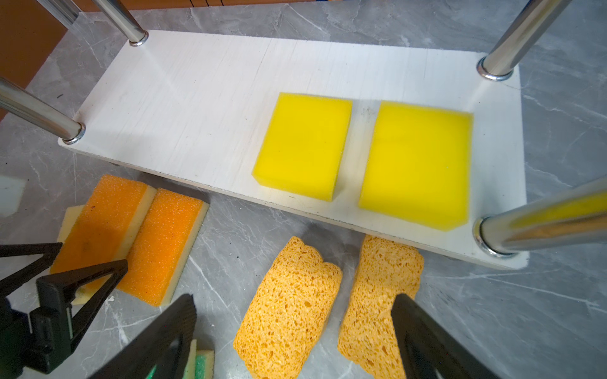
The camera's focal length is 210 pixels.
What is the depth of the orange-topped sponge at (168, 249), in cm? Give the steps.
Physical size ≈ 6.7 cm
Endpoints: (136, 236), (187, 257)
Apparent size = √((187 − 136)² + (257 − 236)²) = 55 px
Depth = focal length × physical size ÷ apparent size = 210 × 6.7 ÷ 55 = 25.6 cm
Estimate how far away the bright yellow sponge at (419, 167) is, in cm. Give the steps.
Physical size ≈ 8.8 cm
Endpoints: (411, 221), (430, 107)
Apparent size = √((430 − 411)² + (221 − 107)²) = 116 px
Depth = focal length × physical size ÷ apparent size = 210 × 8.8 ÷ 116 = 15.9 cm
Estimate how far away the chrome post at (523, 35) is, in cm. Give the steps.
Physical size ≈ 2.3 cm
Endpoints: (511, 25), (533, 44)
Apparent size = √((533 − 511)² + (44 − 25)²) = 29 px
Depth = focal length × physical size ÷ apparent size = 210 × 2.3 ÷ 29 = 16.7 cm
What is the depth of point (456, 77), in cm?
21.4
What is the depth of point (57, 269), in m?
0.235
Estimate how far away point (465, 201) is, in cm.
14.6
